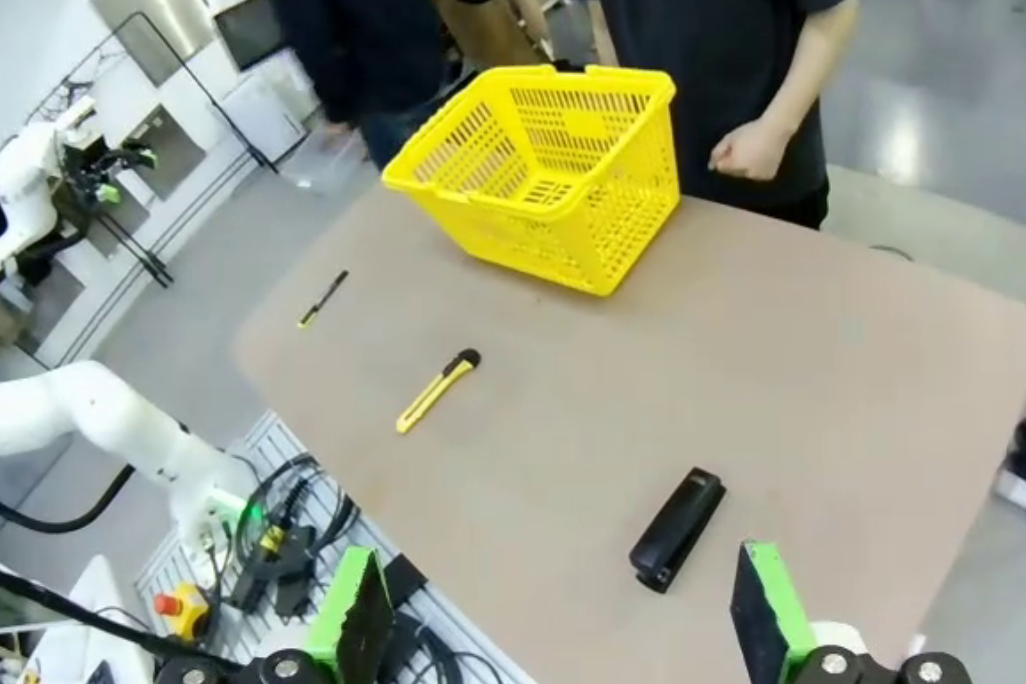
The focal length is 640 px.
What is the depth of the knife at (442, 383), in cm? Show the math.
Physical size ≈ 14.6 cm
Opposite edges: (396, 430), (476, 351)
Apparent size = sqrt((476 - 396)^2 + (430 - 351)^2) = 112 px
Distance = focal length * physical size / apparent size = 640 * 14.6 / 112 = 83.4 cm
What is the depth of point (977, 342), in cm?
56.7
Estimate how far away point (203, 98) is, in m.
3.81
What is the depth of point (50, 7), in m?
2.78
